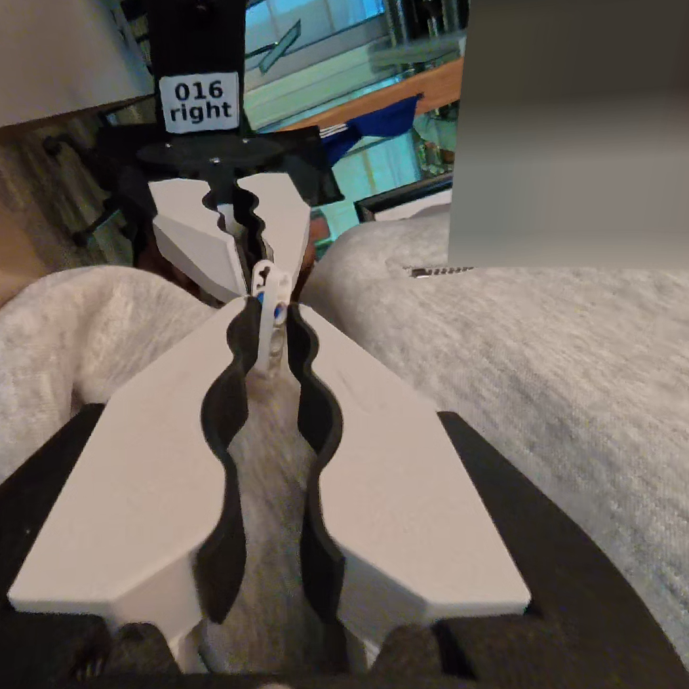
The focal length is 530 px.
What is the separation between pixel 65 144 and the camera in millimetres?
2131

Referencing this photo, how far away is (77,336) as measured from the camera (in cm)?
14.1

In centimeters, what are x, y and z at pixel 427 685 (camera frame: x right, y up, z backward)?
(0.8, -3.4, -5.3)

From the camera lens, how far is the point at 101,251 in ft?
6.998

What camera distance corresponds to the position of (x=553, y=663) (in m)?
0.061

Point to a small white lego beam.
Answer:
[271, 314]

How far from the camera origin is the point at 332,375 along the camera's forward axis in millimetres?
105

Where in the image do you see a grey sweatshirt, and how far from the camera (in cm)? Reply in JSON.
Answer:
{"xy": [607, 444], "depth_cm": 12.1}

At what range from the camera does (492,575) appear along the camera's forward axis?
0.070 m

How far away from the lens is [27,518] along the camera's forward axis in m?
0.069

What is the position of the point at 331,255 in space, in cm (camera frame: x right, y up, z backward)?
(-0.8, 4.0, -24.3)

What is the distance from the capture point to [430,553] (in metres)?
0.071
